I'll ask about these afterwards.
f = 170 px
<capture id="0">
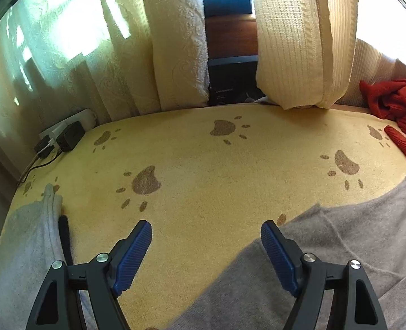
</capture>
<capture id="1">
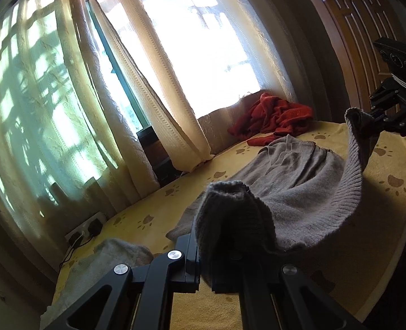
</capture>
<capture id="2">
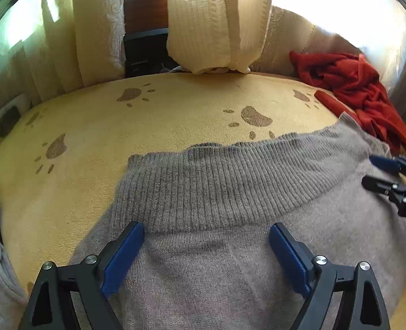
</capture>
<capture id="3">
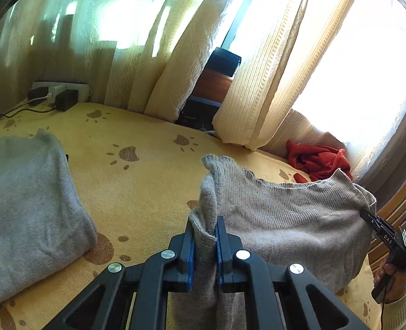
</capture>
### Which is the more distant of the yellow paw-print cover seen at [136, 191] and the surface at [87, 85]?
The surface at [87, 85].

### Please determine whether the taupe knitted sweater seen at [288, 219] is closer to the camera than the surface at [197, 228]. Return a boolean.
False

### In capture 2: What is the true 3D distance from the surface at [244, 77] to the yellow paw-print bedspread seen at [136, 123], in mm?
217 millimetres.

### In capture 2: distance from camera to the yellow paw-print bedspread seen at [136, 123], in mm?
191 millimetres.

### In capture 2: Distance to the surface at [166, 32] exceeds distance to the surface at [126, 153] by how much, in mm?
72 millimetres.

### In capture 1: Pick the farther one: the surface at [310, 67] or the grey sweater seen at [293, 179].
The surface at [310, 67].

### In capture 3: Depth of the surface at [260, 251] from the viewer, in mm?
123 millimetres.

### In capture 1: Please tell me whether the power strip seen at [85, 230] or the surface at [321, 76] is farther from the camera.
The surface at [321, 76].

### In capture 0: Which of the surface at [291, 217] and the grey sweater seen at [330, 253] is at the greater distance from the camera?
The surface at [291, 217].

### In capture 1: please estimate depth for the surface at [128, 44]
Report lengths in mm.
424 millimetres.

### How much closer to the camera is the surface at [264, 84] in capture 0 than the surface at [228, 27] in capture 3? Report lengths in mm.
50 millimetres.

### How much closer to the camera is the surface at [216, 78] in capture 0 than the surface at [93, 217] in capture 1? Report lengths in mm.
317 millimetres.

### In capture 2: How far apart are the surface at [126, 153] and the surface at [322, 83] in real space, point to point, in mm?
439 millimetres.

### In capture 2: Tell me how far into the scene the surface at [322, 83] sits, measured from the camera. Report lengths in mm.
314 millimetres.

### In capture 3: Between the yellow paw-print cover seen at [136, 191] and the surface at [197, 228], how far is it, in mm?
179 millimetres.

